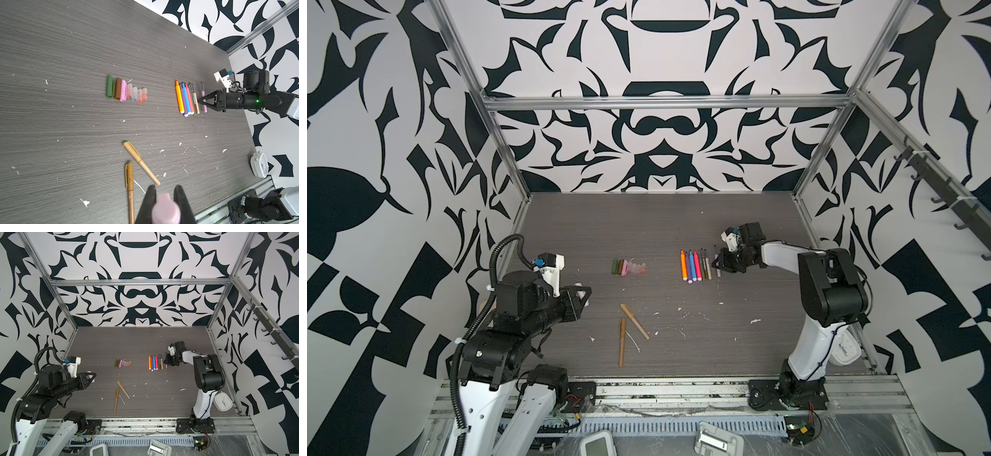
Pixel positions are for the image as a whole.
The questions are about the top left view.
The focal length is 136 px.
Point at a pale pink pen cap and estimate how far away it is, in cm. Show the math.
Position in the image: (165, 211)
Opposite edges: (151, 218), (180, 218)
Apparent size = 180 − 151 = 29 px
True size ≈ 1.4 cm
Distance = focal length × true size ÷ apparent size = 136 × 1.4 ÷ 29 = 6.6 cm
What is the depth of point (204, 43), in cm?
74.5
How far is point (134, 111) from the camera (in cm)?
38.7
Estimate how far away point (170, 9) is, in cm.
61.2
